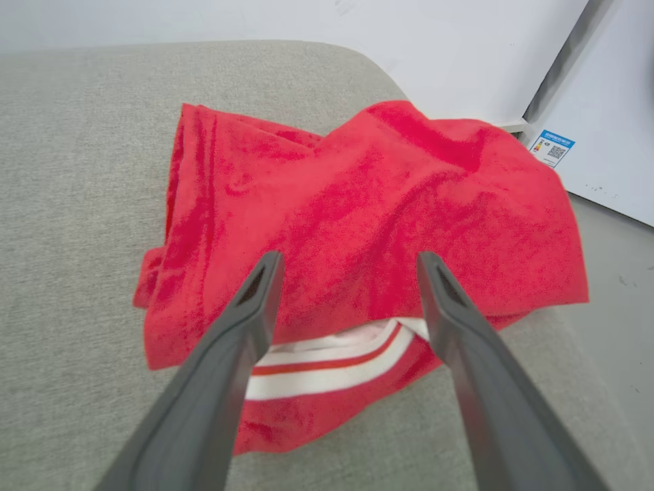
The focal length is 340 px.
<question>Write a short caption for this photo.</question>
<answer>Red striped cloth between gripper fingers</answer>
<question>How far away does the point at <285, 43> sit from the point where this was shot?</question>
<answer>35.5 cm</answer>
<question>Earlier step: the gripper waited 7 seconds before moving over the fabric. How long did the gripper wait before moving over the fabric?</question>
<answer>The gripper waited 7 seconds.</answer>
<question>How distant is the garment at <352, 184> from the point at <259, 61>?</question>
<answer>22.0 cm</answer>
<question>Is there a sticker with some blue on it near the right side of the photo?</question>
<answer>Yes, there is a sticker with a blue strip on the white surface at the right.</answer>
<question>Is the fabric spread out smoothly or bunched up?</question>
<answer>Bunched up</answer>
